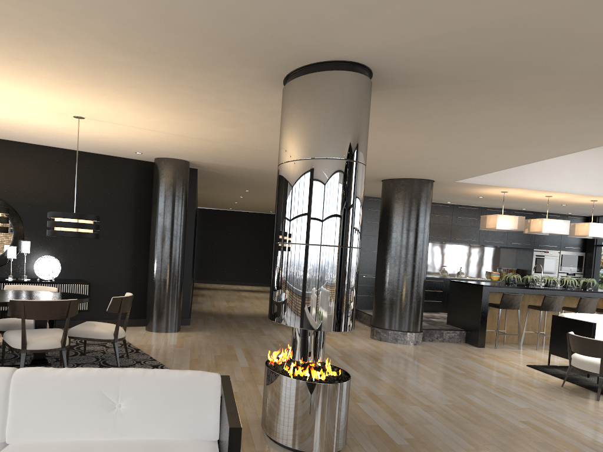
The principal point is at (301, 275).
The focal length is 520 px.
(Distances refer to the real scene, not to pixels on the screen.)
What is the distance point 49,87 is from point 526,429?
520 cm

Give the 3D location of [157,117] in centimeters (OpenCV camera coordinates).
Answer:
(-151, -167, 547)

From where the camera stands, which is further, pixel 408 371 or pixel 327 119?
pixel 408 371

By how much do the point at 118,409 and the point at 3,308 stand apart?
552 cm

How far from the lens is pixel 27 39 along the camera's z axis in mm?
3507

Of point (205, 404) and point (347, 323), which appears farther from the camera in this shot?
point (347, 323)

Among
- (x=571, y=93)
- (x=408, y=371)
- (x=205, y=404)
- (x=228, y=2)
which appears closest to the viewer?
(x=205, y=404)

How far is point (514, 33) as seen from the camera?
292 centimetres

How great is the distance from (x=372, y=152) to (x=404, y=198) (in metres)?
2.14

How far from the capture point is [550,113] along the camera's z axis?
4404 mm

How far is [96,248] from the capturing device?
322 inches

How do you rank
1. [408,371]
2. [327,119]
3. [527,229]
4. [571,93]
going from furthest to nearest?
1. [527,229]
2. [408,371]
3. [571,93]
4. [327,119]

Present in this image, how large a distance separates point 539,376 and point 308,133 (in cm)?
498

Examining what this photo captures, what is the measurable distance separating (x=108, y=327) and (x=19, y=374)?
355 centimetres

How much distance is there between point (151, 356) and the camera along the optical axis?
6.39 meters

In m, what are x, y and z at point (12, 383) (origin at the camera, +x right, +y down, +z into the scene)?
(-1.33, 0.50, 2.39)

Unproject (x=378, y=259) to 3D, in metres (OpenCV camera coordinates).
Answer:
(1.33, -0.27, 8.91)

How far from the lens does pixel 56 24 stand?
3221 millimetres

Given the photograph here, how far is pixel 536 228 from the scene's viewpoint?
9.38 meters

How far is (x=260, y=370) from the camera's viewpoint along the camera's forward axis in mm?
6122

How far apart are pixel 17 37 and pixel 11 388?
8.05 feet

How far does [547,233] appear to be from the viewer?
978cm

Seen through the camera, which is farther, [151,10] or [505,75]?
[505,75]
